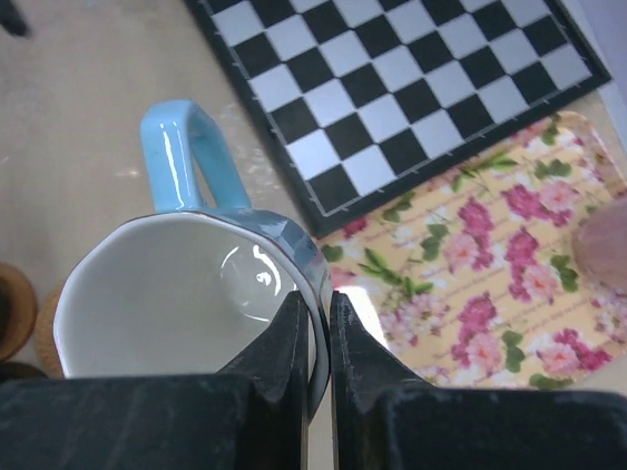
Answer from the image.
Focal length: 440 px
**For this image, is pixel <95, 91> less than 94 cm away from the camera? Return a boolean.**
true

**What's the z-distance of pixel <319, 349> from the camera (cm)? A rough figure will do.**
12 cm

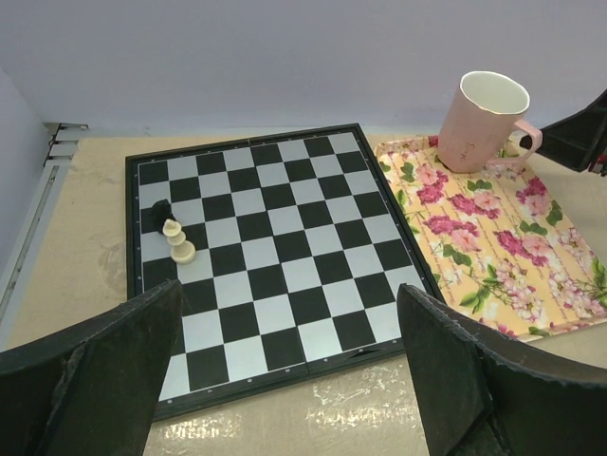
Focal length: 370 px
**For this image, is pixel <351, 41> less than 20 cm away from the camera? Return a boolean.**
false

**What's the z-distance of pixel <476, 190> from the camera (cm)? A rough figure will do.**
49 cm

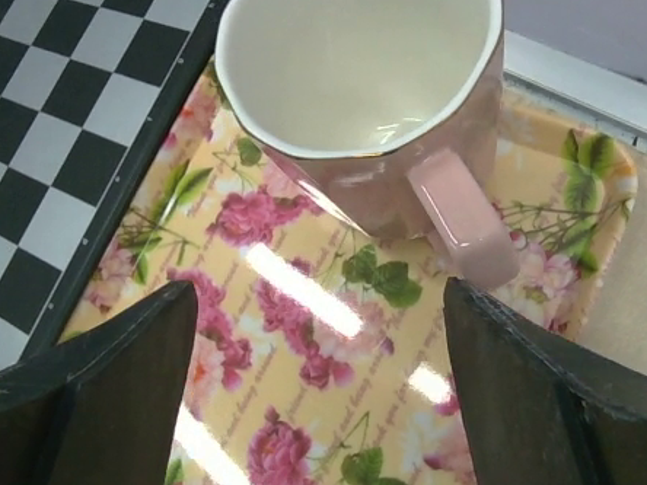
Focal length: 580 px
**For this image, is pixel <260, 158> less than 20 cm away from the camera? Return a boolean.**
false

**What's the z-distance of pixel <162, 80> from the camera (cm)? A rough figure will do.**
30 cm

